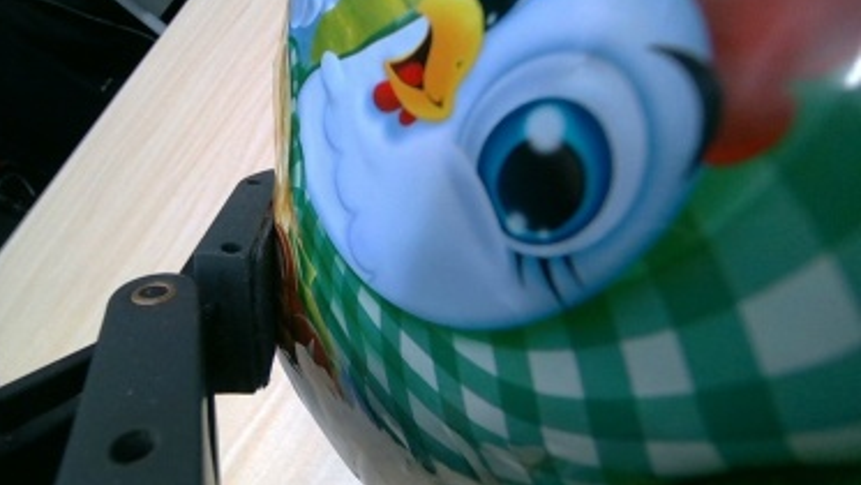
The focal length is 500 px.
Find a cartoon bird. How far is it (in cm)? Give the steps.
Position in the image: (506, 130)
Edge pixels: (342, 257), (696, 2)
Size in the image = √((696 - 342)² + (257 - 2)²) = 436 px
True size ≈ 5.1 cm
Depth = focal length × true size / size in the image = 500 × 5.1 / 436 = 5.8 cm
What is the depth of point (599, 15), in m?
0.048
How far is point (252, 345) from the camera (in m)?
0.087
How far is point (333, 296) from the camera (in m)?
0.077
